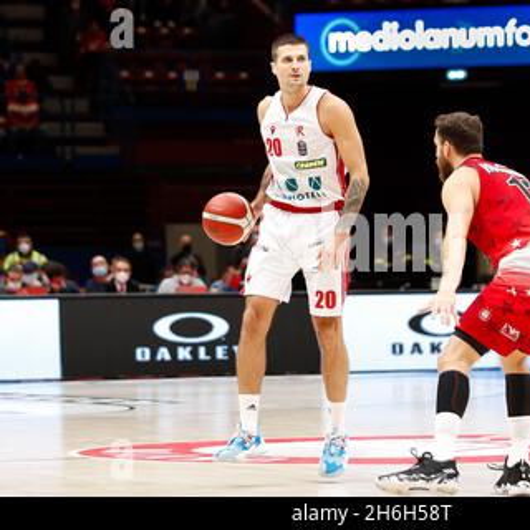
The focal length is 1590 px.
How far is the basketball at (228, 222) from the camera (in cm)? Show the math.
Edges: (228, 192), (228, 246)
Physical size ≈ 31.7 cm
Size in the image = 246 - 192 = 54 px
Depth = focal length × physical size / size in the image = 1590 × 31.7 / 54 = 933.4 cm
